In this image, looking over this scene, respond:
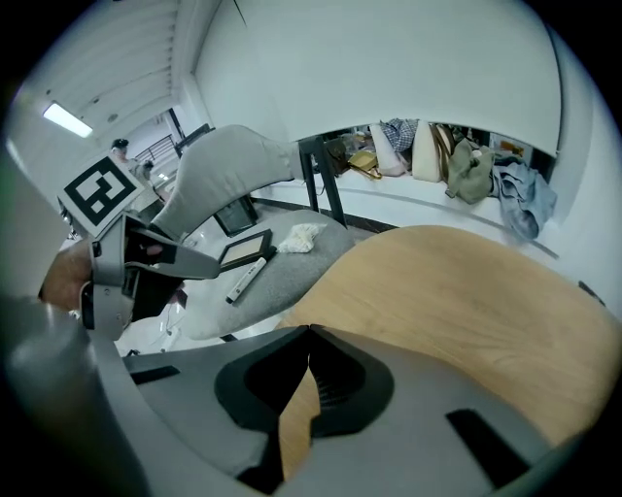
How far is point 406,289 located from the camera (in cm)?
16.7

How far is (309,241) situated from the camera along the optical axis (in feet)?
0.90

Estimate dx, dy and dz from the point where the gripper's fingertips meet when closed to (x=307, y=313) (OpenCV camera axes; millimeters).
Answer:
(4, 30, 82)

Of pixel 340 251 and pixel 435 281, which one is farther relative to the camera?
pixel 340 251

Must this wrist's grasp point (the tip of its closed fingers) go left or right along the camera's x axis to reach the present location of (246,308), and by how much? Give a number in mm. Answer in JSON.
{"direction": "left", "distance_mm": 99}

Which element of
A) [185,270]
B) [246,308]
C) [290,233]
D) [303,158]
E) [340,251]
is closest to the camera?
[185,270]

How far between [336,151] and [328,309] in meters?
0.87

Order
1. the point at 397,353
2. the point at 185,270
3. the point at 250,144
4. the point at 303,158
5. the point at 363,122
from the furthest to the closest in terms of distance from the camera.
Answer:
1. the point at 363,122
2. the point at 250,144
3. the point at 303,158
4. the point at 185,270
5. the point at 397,353

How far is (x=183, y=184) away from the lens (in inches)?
15.02

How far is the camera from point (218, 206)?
48.4 centimetres

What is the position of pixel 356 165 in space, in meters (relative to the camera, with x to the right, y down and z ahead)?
(0.265, -0.490, 0.750)

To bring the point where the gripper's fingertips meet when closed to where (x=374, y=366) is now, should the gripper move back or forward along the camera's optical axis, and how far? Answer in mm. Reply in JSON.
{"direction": "back", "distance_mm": 52}

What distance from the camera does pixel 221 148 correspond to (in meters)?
0.41

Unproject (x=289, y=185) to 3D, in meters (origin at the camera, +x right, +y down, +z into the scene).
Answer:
(-0.182, -0.584, 1.241)

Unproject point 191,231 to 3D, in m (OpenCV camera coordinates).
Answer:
(-0.408, -0.069, 0.430)

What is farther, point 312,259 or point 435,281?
point 312,259

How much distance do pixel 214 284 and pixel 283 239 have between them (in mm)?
191

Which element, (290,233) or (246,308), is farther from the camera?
(290,233)

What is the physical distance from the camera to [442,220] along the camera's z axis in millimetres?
553

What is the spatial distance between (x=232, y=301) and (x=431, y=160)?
80.6cm

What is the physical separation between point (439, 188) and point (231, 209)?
1.61 metres

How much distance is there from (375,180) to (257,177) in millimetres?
572

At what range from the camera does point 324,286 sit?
0.21m

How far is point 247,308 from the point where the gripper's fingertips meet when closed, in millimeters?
160

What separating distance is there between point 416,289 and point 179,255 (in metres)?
0.28

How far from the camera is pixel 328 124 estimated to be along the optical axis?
829 mm

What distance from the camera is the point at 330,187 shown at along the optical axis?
326mm
